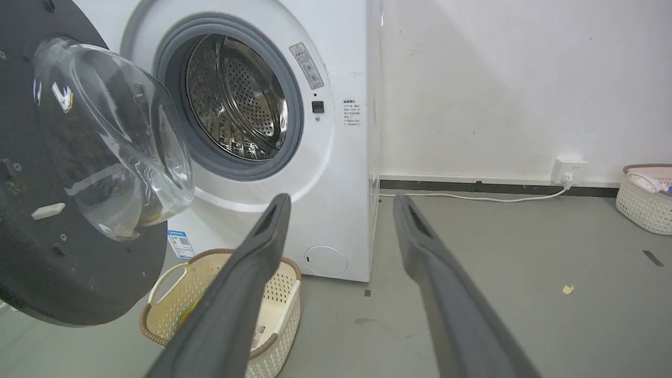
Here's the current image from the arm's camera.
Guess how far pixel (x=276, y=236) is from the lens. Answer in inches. 3.5 in
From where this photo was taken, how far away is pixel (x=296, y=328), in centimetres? 60.9 cm
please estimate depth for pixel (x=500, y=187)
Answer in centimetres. 101.0 cm
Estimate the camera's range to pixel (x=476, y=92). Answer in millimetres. 872 mm
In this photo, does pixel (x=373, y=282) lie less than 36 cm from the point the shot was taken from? no
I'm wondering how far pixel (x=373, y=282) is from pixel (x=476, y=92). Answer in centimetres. 71.9 cm
